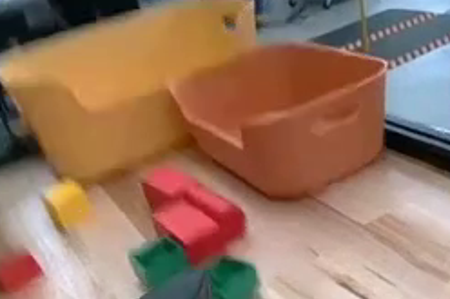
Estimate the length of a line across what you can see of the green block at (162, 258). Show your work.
Real size ≈ 3.5 cm
Opposite edges: (136, 273), (180, 248)
Size in pixels = √((180 - 136)² + (273 - 248)²) = 51 px
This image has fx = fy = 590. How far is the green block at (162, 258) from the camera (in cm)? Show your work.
Distance from the camera = focal length · real size / size in pixels = 590 · 3.5 / 51 = 40.5 cm
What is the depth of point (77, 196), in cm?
53.0
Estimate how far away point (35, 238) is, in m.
0.525
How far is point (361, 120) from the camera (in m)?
0.468
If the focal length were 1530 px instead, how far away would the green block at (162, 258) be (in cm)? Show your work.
Distance from the camera = focal length · real size / size in pixels = 1530 · 3.5 / 51 = 105.0 cm
